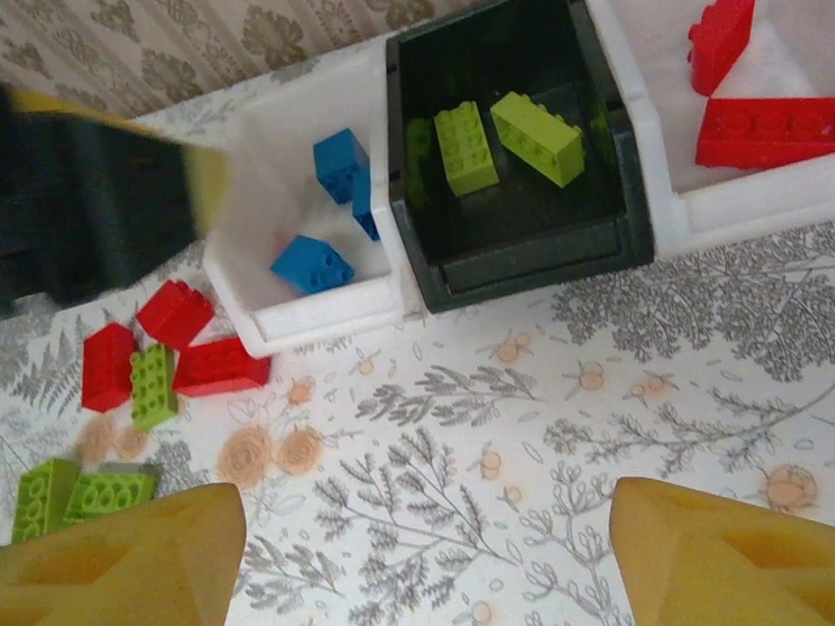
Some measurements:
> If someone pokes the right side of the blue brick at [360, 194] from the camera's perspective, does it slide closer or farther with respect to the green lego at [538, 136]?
farther
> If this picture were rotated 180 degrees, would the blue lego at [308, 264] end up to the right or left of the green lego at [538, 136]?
right
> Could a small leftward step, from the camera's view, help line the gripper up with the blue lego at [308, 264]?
yes
